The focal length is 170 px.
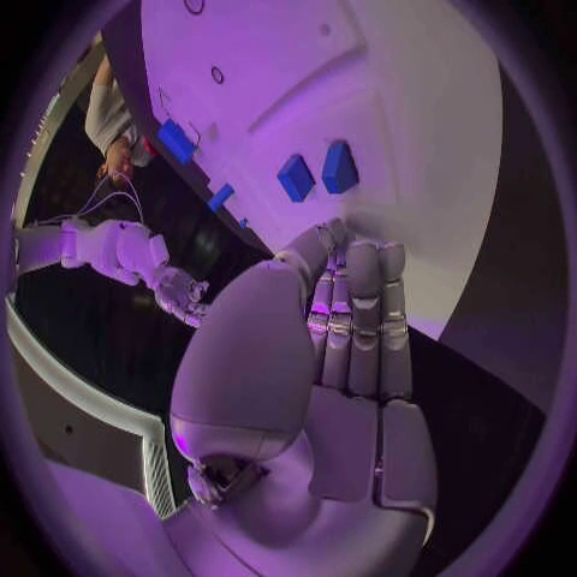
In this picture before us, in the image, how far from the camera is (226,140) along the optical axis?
13.0cm

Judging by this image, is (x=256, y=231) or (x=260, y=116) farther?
(x=256, y=231)

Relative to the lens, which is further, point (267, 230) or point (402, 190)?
point (267, 230)

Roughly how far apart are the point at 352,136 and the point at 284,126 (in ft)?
0.147

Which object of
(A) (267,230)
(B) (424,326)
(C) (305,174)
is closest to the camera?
(C) (305,174)

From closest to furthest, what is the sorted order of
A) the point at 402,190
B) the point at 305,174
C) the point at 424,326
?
the point at 402,190 < the point at 305,174 < the point at 424,326

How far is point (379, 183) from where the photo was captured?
0.071 m

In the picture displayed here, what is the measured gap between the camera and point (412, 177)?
0.056 meters

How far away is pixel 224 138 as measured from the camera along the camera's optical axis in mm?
130

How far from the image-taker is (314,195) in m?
0.117

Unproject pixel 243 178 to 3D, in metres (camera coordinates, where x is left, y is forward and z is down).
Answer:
(0.056, 0.176, -0.107)

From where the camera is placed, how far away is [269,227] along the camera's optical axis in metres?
0.263

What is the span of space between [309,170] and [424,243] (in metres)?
0.082

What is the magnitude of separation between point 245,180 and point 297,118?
0.124 metres

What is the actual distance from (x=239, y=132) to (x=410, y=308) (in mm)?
216

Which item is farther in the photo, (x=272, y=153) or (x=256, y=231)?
(x=256, y=231)

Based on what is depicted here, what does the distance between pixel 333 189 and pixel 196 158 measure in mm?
283

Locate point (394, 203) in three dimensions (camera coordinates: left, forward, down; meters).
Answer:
(-0.058, 0.074, -0.038)

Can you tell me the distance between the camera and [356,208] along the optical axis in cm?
9.8

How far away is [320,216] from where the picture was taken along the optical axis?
0.137 m

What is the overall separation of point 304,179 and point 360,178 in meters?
0.037

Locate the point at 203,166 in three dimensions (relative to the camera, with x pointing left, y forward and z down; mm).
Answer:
(154, 239, -177)

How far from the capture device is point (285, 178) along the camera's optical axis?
3.64 inches
